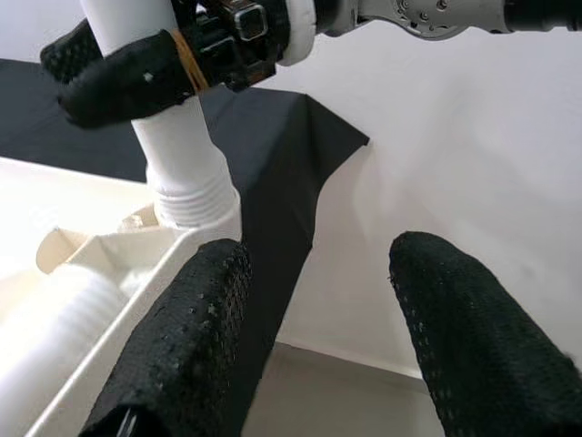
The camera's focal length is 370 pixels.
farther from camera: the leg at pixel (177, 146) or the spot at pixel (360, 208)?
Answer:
The spot at pixel (360, 208), by depth.
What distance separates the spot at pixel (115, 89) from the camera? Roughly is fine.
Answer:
It's about 14 cm away.
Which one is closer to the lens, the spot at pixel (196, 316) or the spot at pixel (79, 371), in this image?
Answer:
That would be the spot at pixel (196, 316).
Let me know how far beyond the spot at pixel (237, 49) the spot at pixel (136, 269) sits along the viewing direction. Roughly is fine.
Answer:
7 cm behind.
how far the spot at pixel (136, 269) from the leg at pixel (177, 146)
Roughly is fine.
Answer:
Straight line: 8 cm.
